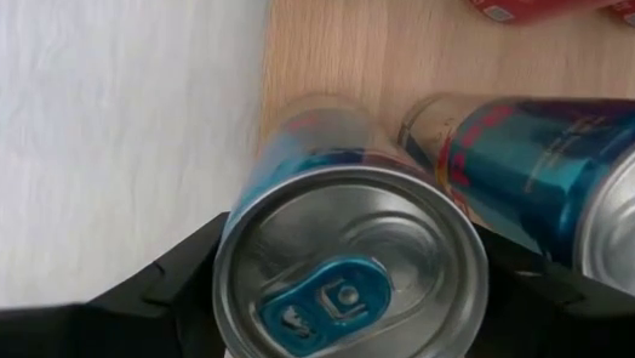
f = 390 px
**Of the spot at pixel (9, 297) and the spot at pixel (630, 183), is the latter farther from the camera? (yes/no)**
No

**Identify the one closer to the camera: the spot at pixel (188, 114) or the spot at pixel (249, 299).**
The spot at pixel (249, 299)

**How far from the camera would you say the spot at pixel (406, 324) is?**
0.078 metres

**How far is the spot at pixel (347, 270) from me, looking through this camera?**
0.072 metres

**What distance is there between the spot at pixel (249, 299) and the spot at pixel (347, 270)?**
0.020 metres

